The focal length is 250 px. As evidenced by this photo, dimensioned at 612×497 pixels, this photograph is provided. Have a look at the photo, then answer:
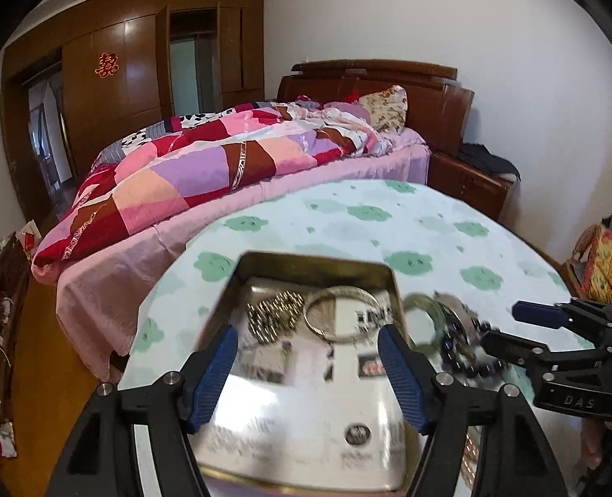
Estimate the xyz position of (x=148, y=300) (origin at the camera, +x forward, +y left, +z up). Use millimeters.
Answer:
(277, 208, -65)

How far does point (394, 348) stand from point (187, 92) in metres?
4.158

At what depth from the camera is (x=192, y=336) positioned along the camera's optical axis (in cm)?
20.6

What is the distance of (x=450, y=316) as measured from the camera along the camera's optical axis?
21.5 cm

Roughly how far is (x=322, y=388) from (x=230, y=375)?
75mm

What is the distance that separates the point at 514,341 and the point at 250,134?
1.127 m

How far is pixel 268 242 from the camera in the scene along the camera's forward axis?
33.0 centimetres

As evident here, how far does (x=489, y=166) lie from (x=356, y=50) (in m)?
1.560

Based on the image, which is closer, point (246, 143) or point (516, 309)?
point (516, 309)

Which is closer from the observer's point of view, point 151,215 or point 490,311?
point 490,311

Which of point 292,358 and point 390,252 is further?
point 390,252

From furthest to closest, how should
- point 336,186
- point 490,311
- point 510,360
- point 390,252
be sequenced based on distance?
1. point 336,186
2. point 390,252
3. point 490,311
4. point 510,360

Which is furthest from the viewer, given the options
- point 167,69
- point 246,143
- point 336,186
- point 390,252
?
point 167,69

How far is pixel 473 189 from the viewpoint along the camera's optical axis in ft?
3.892

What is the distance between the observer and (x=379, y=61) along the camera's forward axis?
59.38 inches

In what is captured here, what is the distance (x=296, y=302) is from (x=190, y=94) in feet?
13.321

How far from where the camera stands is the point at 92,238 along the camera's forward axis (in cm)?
53.9

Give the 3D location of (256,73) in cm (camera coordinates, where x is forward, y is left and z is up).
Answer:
(278.5, 67.5, 243.0)

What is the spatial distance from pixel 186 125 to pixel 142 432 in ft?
6.560

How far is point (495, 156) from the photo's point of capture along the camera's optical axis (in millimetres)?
1206

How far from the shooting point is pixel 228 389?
166 mm

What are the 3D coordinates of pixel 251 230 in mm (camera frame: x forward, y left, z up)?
(347, 76, 25)

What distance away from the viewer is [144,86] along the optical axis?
200.5cm
